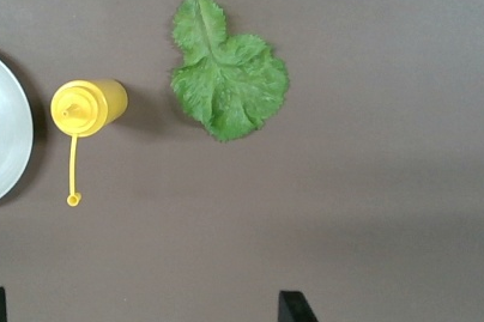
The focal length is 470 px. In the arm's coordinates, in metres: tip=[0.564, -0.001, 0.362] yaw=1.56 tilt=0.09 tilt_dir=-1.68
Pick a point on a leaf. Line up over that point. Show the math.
Leaf: at (230, 81)
Where the gripper would land: (191, 150)
Gap right in the picture ~ 0.043 m
Gap up in the picture ~ 0.076 m
Picture right, in the arm's axes = (cos(yaw), sin(yaw)) = (cos(1.56), sin(1.56)) = (0.011, 1.000)
Picture up, in the arm's axes = (-sin(yaw), cos(yaw)) = (-1.000, 0.011)
Move = gap right * picture right + gap up * picture up = 0.043 * (0.011, 1.000) + 0.076 * (-1.000, 0.011) = (-0.076, 0.044) m
Target = tip + move = (0.564, -0.001) + (-0.076, 0.044) = (0.488, 0.043) m
Length of the move = sqrt((-0.076)**2 + 0.044**2) = 0.088 m
Lined up already (within 0.02 m)? 0.088 >= 0.02, so no
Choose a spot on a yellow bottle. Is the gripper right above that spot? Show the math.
Yellow bottle: at (84, 105)
Where the gripper would land: (191, 150)
Gap right in the picture ~ -0.080 m
Gap up in the picture ~ 0.058 m
Picture right, in the arm's axes = (cos(yaw), sin(yaw)) = (cos(1.56), sin(1.56)) = (0.011, 1.000)
Picture up, in the arm's axes = (-sin(yaw), cos(yaw)) = (-1.000, 0.011)
Move = gap right * picture right + gap up * picture up = -0.080 * (0.011, 1.000) + 0.058 * (-1.000, 0.011) = (-0.059, -0.079) m
Target = tip + move = (0.564, -0.001) + (-0.059, -0.079) = (0.505, -0.080) m
Length of the move = sqrt((-0.059)**2 + (-0.079)**2) = 0.099 m
Lined up (within 0.02 m)? 0.099 >= 0.02, so no
